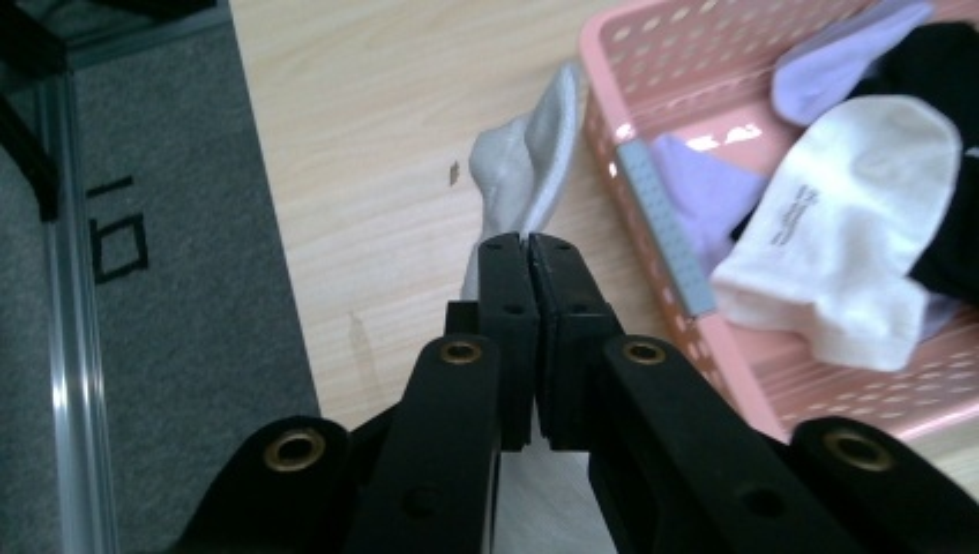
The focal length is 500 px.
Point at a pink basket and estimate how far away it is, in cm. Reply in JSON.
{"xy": [677, 54], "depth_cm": 27.2}
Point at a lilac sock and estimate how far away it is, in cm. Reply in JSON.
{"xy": [820, 68], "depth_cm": 28.2}
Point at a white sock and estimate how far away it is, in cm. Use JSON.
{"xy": [811, 278], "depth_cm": 22.9}
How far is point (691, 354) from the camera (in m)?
0.252
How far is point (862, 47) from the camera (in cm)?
27.8
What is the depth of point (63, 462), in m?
0.874
